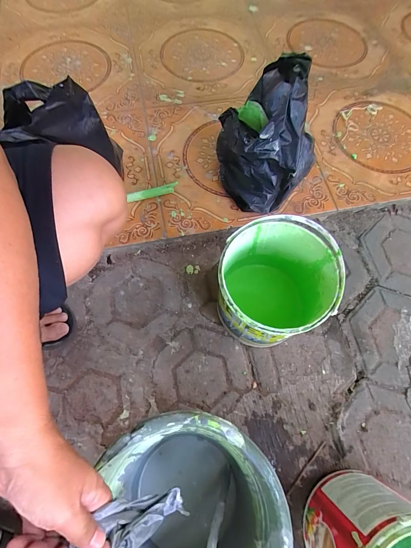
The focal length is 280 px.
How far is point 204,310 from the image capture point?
57.9cm

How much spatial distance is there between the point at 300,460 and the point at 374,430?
148 mm

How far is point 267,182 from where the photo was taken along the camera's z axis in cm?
58.0

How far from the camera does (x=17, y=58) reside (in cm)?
81.1

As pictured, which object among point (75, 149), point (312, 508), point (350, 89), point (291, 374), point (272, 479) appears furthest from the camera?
point (350, 89)

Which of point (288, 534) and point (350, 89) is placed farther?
point (350, 89)

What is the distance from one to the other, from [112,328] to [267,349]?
1.028 ft

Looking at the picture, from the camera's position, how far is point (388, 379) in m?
0.539

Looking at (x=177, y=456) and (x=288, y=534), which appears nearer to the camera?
(x=288, y=534)

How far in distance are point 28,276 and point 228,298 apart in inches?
9.80

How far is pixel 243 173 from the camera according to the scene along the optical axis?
592mm

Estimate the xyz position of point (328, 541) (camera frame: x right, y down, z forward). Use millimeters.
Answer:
(164, 355, 370)

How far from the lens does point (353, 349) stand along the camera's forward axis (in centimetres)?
55.3

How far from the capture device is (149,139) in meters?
0.698

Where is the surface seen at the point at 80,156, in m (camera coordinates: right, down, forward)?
(-0.133, -0.125, 0.297)

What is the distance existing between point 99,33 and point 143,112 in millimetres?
345

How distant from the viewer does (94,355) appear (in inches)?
21.22

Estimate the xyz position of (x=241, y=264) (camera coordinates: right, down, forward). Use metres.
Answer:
(0.078, -0.021, 0.604)

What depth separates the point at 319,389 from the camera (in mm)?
527

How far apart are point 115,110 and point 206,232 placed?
0.430m

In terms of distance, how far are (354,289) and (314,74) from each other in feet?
2.044

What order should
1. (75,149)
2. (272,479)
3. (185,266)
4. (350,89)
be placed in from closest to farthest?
(75,149) → (272,479) → (185,266) → (350,89)

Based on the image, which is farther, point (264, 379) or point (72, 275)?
point (264, 379)
